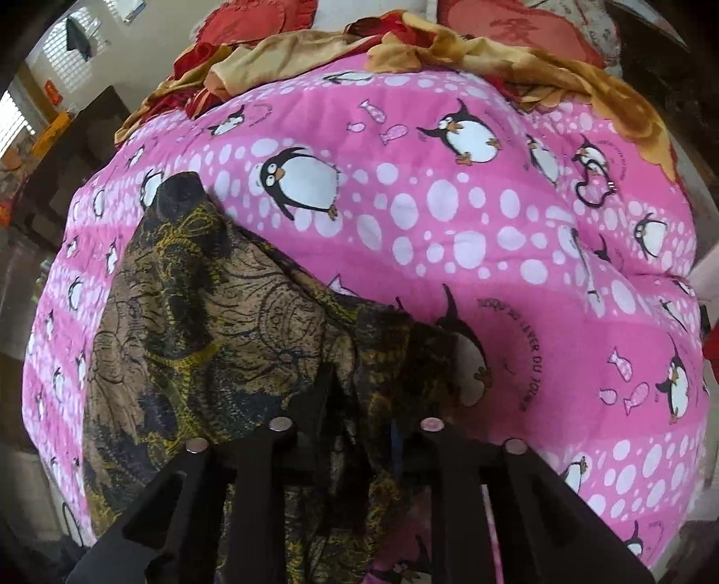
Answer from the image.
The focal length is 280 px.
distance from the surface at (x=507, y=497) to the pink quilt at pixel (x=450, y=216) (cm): 13.6
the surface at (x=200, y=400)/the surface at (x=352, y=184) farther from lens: surface at (x=352, y=184)
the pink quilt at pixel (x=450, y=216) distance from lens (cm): 14.3
